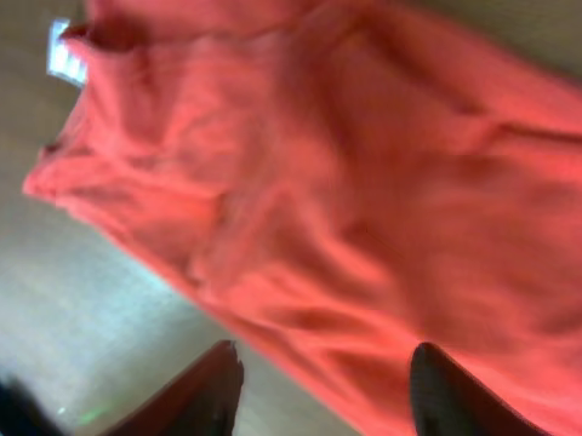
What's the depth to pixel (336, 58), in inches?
Close to 6.7 in.
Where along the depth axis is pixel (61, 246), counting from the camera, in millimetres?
It's 345 mm away.
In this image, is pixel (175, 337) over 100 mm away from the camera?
yes
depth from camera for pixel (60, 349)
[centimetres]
Its depth is about 36.9 cm.
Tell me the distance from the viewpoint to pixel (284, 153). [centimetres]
Roughly 17.6 cm.
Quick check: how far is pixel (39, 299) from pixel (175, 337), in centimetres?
Looks like 17.1 cm.
